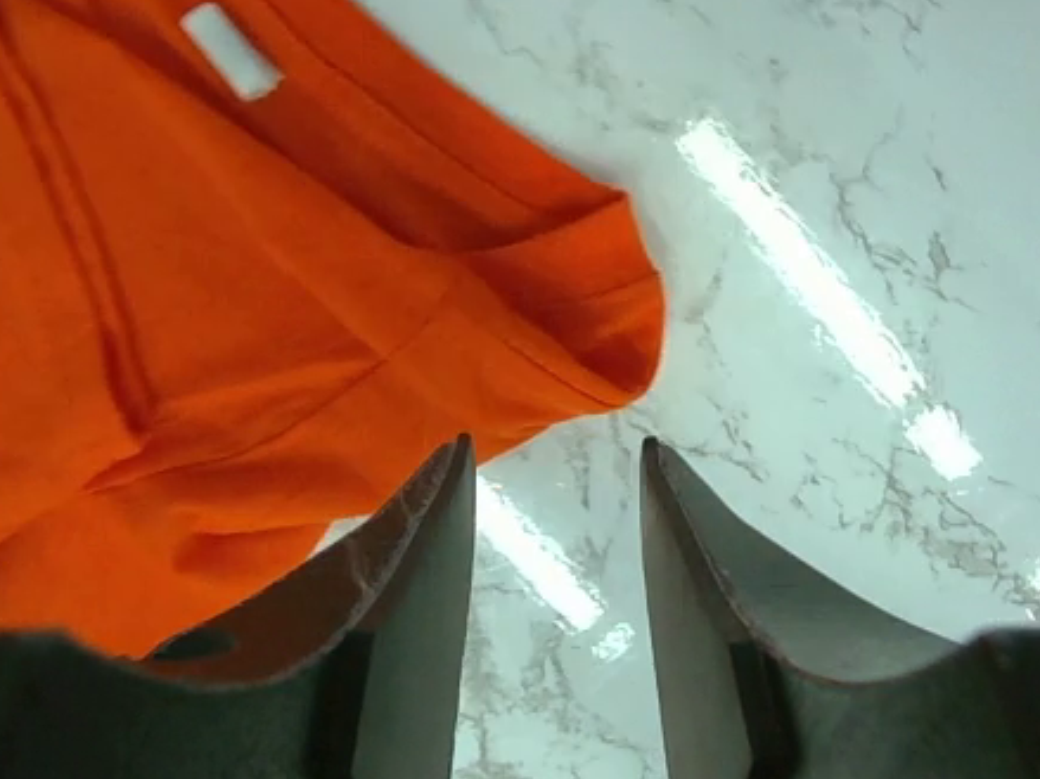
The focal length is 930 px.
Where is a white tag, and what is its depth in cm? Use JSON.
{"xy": [233, 50], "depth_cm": 24.2}
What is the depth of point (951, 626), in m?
0.290
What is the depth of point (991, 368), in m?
0.267
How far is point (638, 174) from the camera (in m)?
0.255
